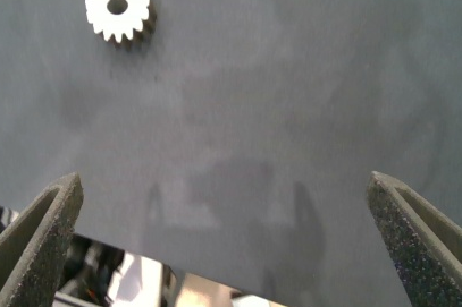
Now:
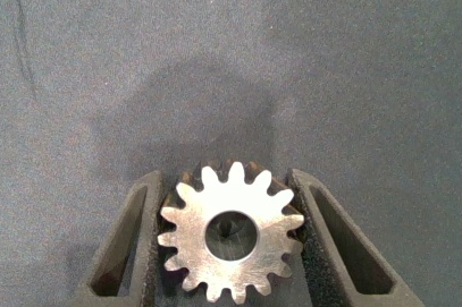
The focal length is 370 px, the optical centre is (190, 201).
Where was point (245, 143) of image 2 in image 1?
out of view
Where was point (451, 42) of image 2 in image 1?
out of view
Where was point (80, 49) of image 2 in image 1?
out of view
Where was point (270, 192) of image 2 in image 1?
out of view
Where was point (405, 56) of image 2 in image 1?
out of view
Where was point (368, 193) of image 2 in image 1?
out of view
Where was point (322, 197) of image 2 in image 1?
on the gripper
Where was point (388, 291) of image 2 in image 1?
on the gripper
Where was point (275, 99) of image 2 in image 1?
out of view
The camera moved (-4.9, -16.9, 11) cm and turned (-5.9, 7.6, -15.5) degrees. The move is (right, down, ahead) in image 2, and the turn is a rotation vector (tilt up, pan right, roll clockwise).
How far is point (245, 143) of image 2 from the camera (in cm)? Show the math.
Match in image 1: out of view, so can't triangulate
Estimated depth ~ 12.3 cm
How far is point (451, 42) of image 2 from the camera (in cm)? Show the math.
Match in image 1: out of view, so can't triangulate
Estimated depth ~ 11.5 cm
